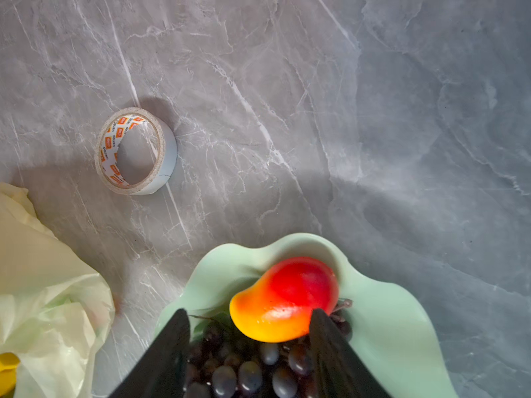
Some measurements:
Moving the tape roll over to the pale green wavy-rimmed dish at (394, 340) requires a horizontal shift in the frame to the right.
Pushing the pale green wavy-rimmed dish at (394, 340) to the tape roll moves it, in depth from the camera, farther
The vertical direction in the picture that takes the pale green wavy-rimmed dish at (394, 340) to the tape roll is up.
